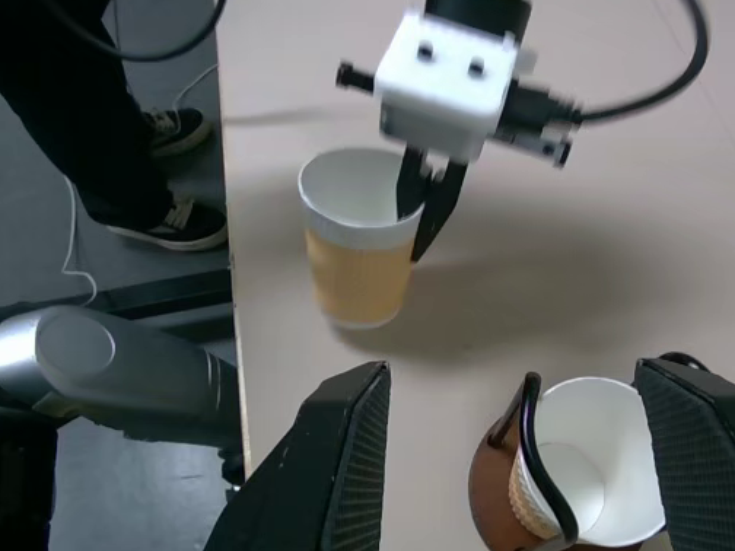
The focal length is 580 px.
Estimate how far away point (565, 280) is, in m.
0.382
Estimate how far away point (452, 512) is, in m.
0.316
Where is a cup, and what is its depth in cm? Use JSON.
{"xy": [359, 242], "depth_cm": 28.3}
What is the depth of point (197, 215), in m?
1.293
